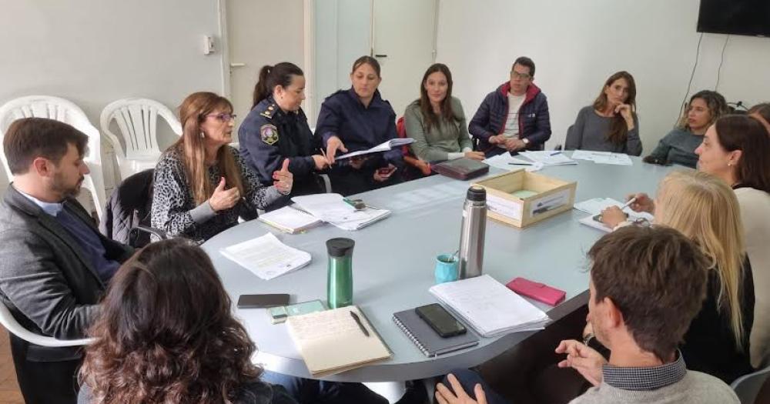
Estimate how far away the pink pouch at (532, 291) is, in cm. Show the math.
Edges: (509, 281), (563, 300)
Physical span ≈ 17.4 cm
Span in the image = √((563 − 509)² + (300 − 281)²) = 57 px
Focal length ≈ 540 px
Distance from the camera = focal length × physical span / span in the image = 540 × 17.4 / 57 = 164.8 cm
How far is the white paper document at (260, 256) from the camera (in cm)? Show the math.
Edges: (220, 251), (311, 259)
Physical span ≈ 30.2 cm
Span in the image = √((311 − 220)² + (259 − 251)²) = 91 px
Distance from the camera = focal length × physical span / span in the image = 540 × 30.2 / 91 = 179.2 cm
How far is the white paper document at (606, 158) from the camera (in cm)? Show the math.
Edges: (571, 155), (632, 160)
Physical span ≈ 38.2 cm
Span in the image = √((632 − 571)² + (160 − 155)²) = 61 px
Distance from the camera = focal length × physical span / span in the image = 540 × 38.2 / 61 = 338.2 cm
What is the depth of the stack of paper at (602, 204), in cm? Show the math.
Edges: (580, 218), (652, 218)
Physical span ≈ 32.0 cm
Span in the image = 652 − 580 = 72 px
Distance from the camera = focal length × physical span / span in the image = 540 × 32.0 / 72 = 240.0 cm
